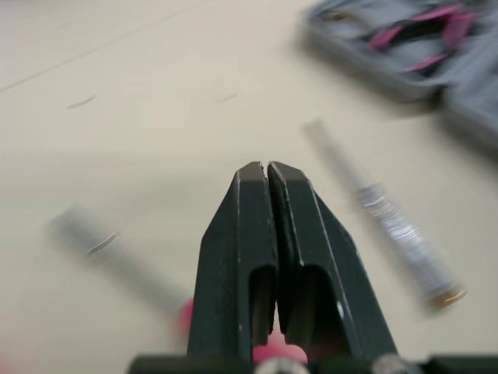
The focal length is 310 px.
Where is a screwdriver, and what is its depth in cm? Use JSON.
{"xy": [440, 288], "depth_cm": 15.4}
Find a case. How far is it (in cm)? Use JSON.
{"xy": [465, 78], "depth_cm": 22.2}
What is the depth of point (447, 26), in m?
0.26
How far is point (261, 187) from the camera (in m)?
0.07
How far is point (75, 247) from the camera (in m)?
0.17
